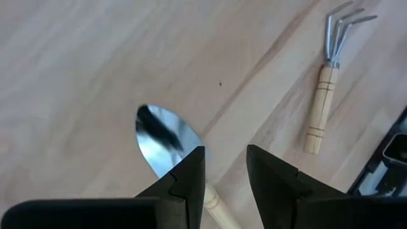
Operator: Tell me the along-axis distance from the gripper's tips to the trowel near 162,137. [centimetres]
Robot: 6.4
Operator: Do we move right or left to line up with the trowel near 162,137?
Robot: left
